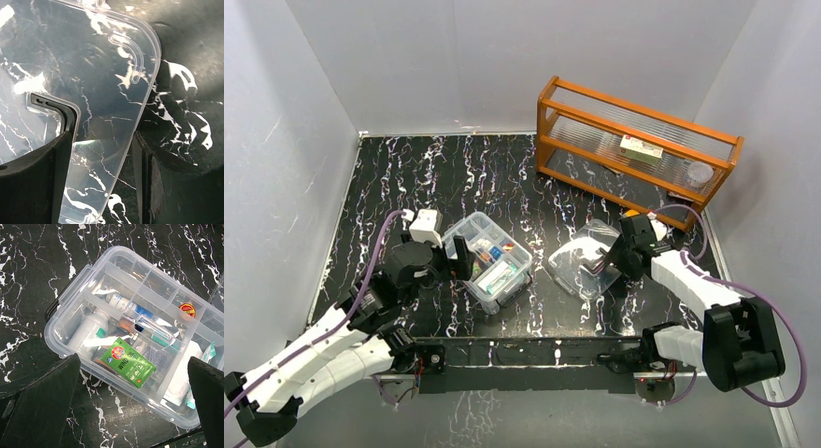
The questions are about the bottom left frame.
the green sachet at 129,361 breadth	33 mm
the green sachet at 129,361 span	56 mm
